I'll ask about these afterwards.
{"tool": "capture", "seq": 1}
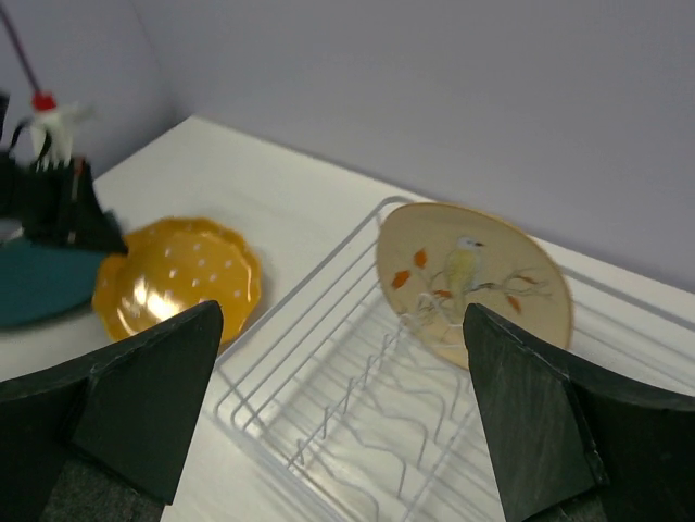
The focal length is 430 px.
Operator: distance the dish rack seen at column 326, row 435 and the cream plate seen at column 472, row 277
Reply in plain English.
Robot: Around 0.216 m, point to point.
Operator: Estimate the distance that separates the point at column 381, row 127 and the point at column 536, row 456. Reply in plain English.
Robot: Around 0.574 m.
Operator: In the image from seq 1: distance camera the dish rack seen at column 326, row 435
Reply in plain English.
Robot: Close to 0.432 m.
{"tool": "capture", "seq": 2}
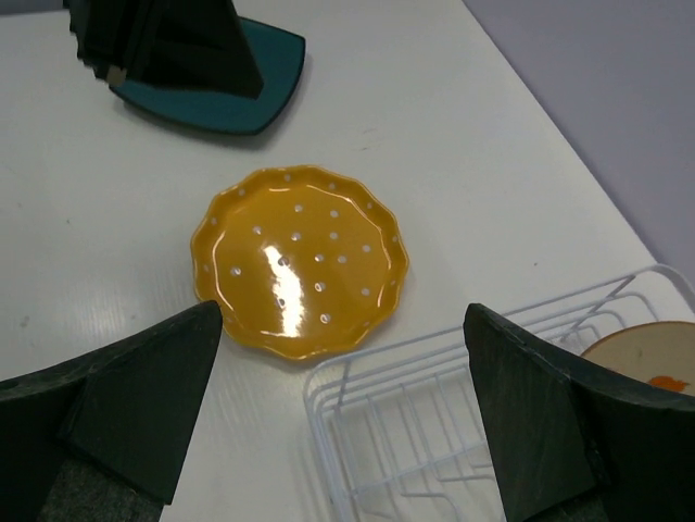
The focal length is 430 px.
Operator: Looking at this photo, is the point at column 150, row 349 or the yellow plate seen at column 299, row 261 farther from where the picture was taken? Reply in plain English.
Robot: The yellow plate seen at column 299, row 261 is farther.
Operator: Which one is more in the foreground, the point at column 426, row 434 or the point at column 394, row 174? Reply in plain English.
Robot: Should be the point at column 426, row 434.
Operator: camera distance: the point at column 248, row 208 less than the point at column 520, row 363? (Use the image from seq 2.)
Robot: no
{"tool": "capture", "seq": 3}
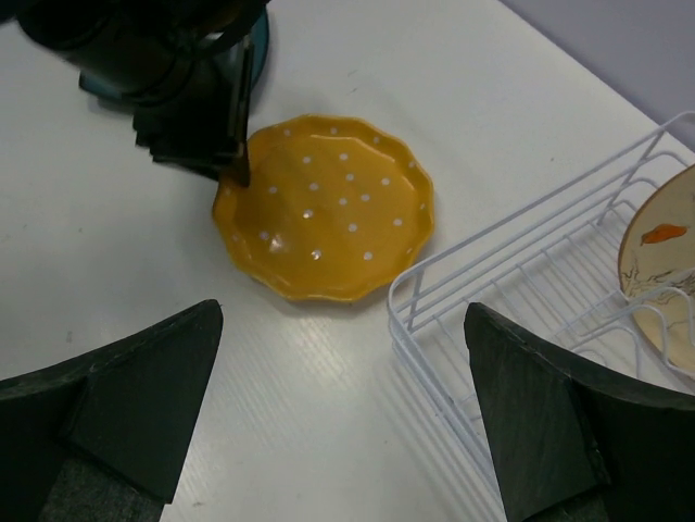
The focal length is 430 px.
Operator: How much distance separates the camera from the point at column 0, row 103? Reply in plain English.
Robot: Close to 0.430 m.
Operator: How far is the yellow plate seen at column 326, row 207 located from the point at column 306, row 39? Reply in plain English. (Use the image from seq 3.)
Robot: About 0.240 m apart.
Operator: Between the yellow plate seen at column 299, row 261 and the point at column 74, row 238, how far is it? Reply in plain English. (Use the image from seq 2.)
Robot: Around 0.205 m.
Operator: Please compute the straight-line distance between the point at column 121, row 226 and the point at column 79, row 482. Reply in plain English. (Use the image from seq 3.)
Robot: Looks like 0.348 m.
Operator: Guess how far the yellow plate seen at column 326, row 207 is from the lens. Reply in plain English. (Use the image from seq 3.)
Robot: 0.390 m, roughly.
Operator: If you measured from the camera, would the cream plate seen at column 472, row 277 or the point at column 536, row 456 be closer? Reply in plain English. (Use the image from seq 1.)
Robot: Should be the point at column 536, row 456.
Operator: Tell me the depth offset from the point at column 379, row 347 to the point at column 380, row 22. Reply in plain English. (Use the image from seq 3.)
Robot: That's about 0.178 m.
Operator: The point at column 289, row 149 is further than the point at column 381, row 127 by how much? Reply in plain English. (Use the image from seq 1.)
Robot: About 0.150 m.
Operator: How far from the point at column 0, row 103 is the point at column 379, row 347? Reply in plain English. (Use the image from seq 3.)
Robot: They're about 0.452 m apart.
